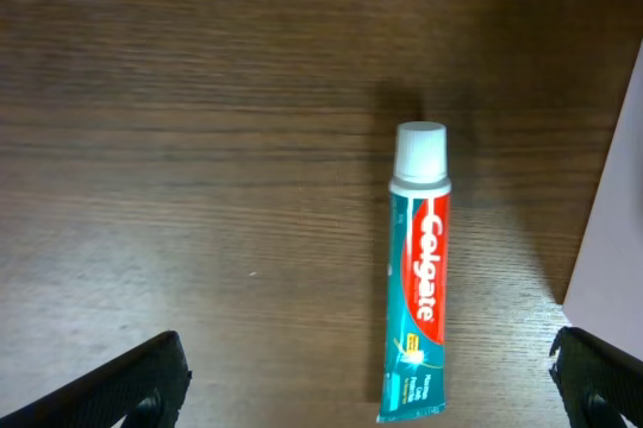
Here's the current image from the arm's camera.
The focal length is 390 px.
offset fingertips→the tube located at x=419, y=184, gripper frame, all three axes

Go 1.6 centimetres to the right, 2.3 centimetres up and 5.4 centimetres forward.

